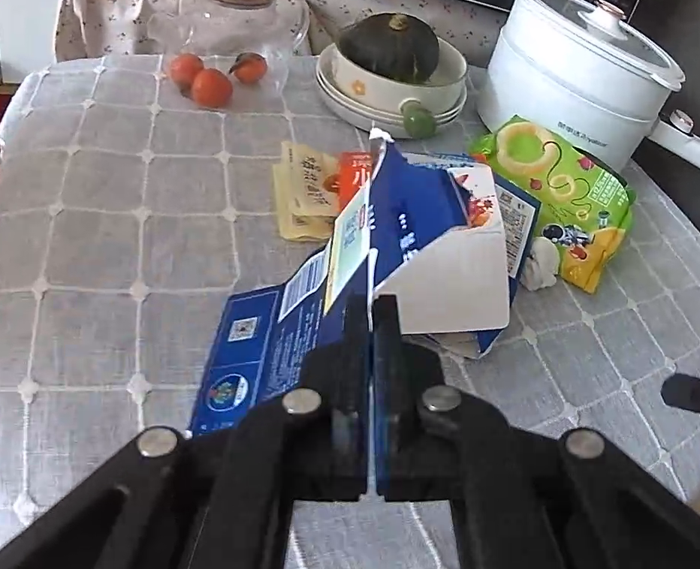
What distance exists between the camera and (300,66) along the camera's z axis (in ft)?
1.72

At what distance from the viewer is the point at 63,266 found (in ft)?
0.89

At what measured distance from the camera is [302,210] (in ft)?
1.10

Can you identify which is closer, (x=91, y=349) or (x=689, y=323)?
(x=91, y=349)

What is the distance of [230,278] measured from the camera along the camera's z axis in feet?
1.02

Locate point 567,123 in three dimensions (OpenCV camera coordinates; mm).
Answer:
(230, -162, 426)

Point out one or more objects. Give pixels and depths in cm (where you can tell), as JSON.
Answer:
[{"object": "table", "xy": [105, 261], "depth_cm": 28.6}, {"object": "torn blue carton", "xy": [390, 246]}]

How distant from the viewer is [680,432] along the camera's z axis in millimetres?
306

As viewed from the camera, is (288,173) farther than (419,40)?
No

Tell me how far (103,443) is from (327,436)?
0.20 m

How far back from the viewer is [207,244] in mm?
325

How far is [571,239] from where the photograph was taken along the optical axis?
399mm

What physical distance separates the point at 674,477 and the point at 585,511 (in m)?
0.34

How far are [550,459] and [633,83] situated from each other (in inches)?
17.51

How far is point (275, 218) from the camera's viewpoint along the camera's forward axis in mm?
359

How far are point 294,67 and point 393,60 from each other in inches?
6.27

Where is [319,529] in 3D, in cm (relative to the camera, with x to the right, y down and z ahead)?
(-1.7, 13.3, 22.2)

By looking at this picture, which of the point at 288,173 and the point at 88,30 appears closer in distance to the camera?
the point at 288,173
